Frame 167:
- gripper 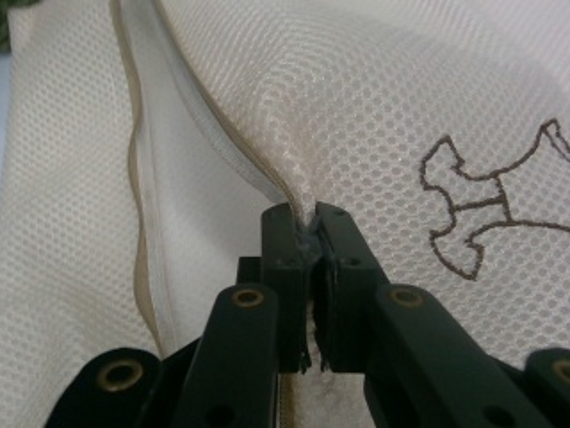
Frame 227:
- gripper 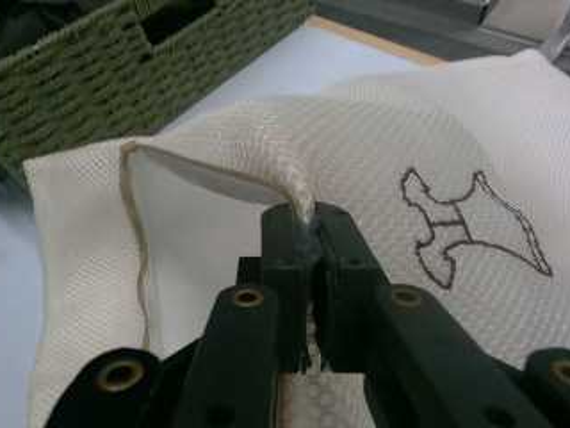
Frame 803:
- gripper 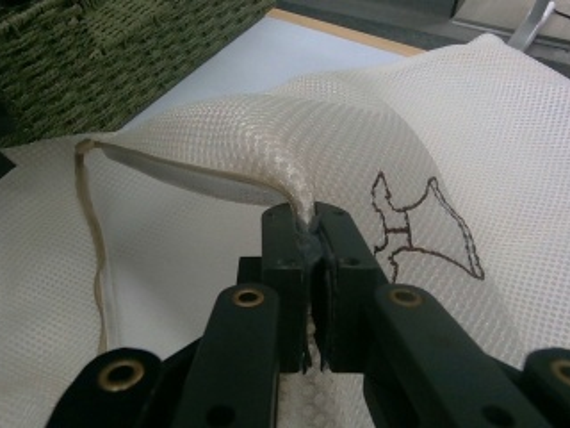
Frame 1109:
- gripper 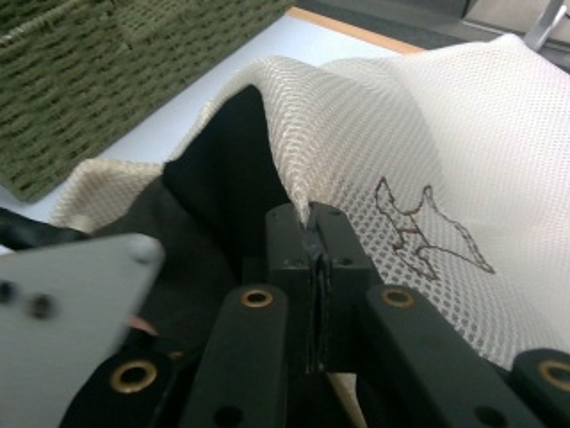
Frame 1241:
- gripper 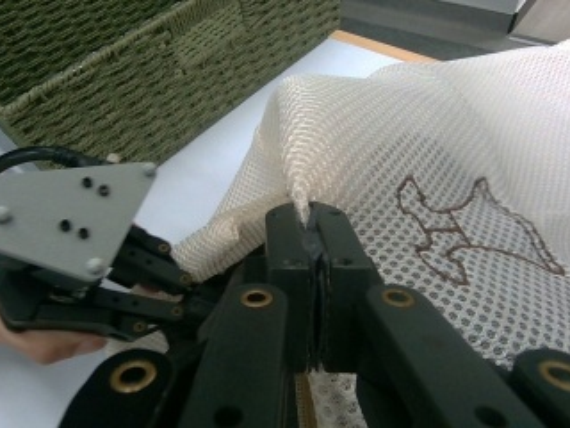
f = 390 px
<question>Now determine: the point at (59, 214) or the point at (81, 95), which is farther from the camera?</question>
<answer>the point at (81, 95)</answer>
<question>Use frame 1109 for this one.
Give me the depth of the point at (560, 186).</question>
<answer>28.1 centimeters</answer>
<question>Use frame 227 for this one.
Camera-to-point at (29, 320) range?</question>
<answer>27.3 centimeters</answer>
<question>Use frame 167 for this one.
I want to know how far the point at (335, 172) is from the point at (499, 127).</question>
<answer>8.7 centimeters</answer>
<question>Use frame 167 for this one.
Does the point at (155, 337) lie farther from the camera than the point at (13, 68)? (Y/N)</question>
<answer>N</answer>
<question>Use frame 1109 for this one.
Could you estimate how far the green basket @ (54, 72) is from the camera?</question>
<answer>28.5 centimeters</answer>
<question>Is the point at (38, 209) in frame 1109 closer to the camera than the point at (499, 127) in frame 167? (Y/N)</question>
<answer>N</answer>
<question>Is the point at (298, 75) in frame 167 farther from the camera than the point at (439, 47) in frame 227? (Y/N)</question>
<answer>N</answer>
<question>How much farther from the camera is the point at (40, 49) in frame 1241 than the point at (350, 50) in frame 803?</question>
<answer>6.5 centimeters</answer>
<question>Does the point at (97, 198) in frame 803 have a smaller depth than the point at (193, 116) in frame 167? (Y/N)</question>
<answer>N</answer>
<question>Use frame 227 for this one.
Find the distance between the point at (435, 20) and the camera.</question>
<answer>157.1 centimeters</answer>
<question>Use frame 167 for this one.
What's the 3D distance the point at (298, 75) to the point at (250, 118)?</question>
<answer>3.1 centimeters</answer>
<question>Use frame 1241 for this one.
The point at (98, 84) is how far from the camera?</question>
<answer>29.9 centimeters</answer>
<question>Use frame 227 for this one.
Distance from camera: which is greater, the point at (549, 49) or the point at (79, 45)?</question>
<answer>the point at (549, 49)</answer>
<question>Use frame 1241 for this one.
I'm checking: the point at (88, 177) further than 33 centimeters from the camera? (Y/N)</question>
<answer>N</answer>
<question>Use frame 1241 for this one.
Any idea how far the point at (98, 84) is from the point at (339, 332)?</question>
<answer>29.8 centimeters</answer>
